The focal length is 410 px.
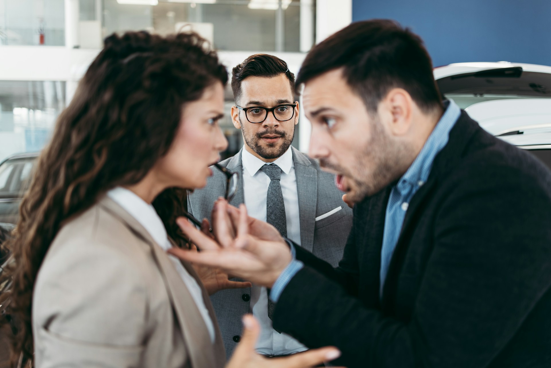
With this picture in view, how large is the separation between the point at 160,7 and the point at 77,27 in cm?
119

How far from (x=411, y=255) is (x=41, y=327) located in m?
0.78

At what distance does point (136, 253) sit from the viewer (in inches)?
32.0

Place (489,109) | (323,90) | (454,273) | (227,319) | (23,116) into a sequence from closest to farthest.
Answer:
1. (454,273)
2. (323,90)
3. (227,319)
4. (489,109)
5. (23,116)

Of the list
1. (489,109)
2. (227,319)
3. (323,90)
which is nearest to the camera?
(323,90)

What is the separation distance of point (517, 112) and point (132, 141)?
6.38 feet

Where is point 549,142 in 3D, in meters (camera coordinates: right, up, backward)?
(1.34, 0.20, -2.00)

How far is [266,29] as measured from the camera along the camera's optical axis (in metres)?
6.17

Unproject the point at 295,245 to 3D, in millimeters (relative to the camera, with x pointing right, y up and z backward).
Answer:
(62, -189, -1254)

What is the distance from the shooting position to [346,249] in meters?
1.38

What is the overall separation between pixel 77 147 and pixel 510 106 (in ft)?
6.75

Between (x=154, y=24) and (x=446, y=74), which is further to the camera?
(x=154, y=24)

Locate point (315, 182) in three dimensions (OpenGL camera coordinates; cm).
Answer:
(18, 1, -182)

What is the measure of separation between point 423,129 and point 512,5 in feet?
17.7

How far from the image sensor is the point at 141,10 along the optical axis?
19.8 feet

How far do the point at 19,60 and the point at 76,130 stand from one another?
5.62m

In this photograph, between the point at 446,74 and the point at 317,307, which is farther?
the point at 446,74

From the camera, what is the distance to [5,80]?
210 inches

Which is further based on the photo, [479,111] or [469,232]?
[479,111]

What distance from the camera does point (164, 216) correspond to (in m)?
1.27

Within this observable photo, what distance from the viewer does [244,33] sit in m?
6.12

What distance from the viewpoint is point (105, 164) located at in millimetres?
880

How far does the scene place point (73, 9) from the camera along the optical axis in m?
5.80
